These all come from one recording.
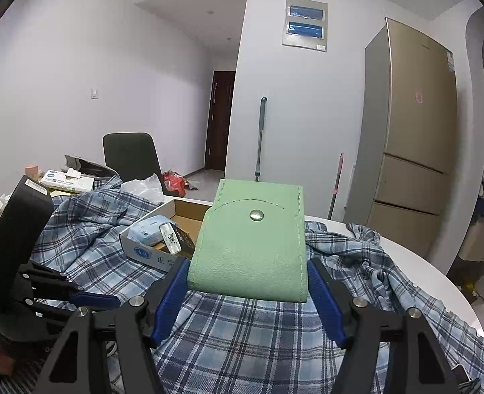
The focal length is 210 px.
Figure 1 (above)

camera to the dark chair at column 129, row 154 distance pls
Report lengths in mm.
970

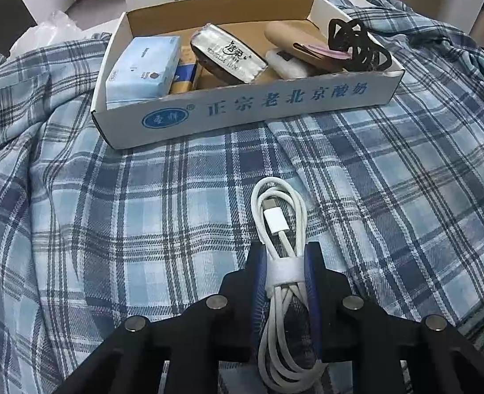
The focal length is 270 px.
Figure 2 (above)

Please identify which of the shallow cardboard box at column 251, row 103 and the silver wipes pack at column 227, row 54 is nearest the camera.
silver wipes pack

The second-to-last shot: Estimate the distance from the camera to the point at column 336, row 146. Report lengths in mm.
1334

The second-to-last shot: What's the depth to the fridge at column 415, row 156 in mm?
779

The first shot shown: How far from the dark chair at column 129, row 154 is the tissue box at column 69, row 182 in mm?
580

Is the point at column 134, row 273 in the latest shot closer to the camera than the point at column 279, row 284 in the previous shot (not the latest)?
no

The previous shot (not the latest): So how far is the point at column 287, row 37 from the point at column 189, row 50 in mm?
2320

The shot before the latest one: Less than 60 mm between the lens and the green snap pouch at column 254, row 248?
no

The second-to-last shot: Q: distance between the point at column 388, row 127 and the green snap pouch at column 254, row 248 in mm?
1057

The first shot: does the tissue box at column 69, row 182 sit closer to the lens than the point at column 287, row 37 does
yes

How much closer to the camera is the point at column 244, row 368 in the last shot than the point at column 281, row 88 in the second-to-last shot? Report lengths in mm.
1202

